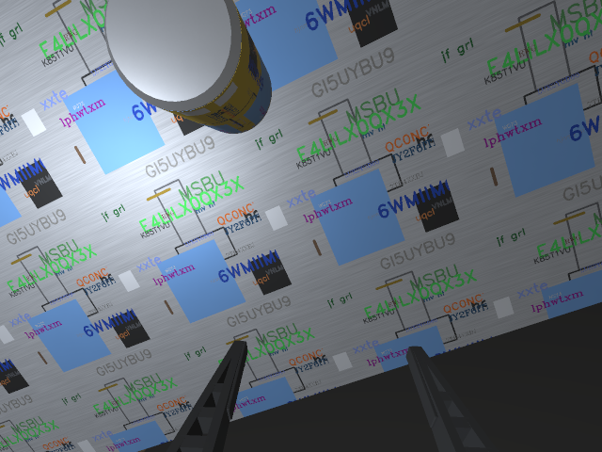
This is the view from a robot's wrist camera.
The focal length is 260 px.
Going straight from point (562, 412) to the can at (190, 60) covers 22 inches.
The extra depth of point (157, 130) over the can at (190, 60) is 5 inches.
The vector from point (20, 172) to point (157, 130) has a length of 6 inches.
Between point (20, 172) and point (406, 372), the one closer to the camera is point (20, 172).
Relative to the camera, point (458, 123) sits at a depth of 9 inches.
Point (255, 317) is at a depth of 11 inches.
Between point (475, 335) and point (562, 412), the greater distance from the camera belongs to point (562, 412).
